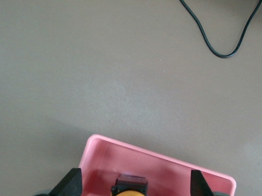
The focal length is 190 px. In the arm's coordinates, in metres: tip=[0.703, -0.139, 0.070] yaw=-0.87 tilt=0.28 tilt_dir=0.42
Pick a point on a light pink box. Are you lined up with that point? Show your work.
Light pink box: pixel (158, 166)
Where the gripper would land: (136, 162)
Gap right in the picture ≈ 0.028 m
Gap up in the picture ≈ -0.005 m
Picture right, in the arm's axes = (cos(yaw), sin(yaw)) = (cos(-0.87), sin(-0.87)) = (0.645, -0.764)
Picture up, in the arm's axes = (-sin(yaw), cos(yaw)) = (0.764, 0.645)
Move = gap right * picture right + gap up * picture up = 0.028 * (0.645, -0.764) + (-0.005) * (0.764, 0.645) = (0.014, -0.025) m
Target = tip + move = (0.703, -0.139) + (0.014, -0.025) = (0.717, -0.164) m
Length of the move = sqrt(0.014^2 + (-0.025)^2) = 0.029 m
Lined up (within 0.02 m)? 0.029 >= 0.02, so no
